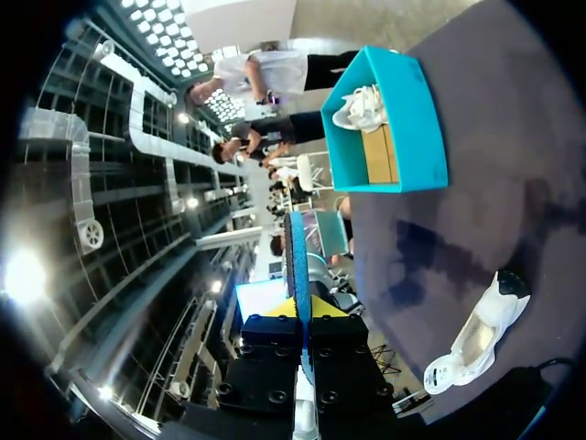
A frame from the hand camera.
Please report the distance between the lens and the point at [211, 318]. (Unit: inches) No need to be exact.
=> Roughly 184 in from the viewpoint.
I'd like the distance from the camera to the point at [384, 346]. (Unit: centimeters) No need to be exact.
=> I'd say 222 cm.
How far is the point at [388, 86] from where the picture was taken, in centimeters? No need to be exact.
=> It's roughly 25 cm from the lens.
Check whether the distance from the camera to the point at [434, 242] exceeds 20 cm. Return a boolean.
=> true
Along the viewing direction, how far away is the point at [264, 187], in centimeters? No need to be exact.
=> It's 669 cm away.
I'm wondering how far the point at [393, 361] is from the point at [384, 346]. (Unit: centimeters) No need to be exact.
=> That's roughly 30 cm.
